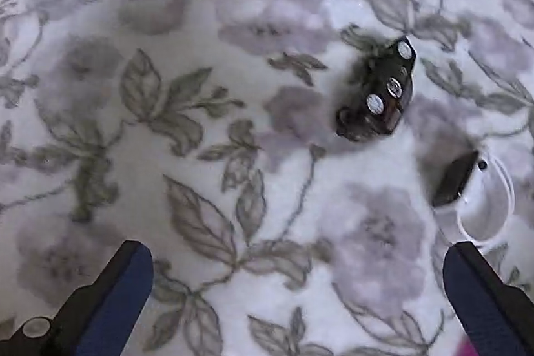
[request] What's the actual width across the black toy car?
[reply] 2.9 centimetres, roughly.
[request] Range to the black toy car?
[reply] 21.4 centimetres.
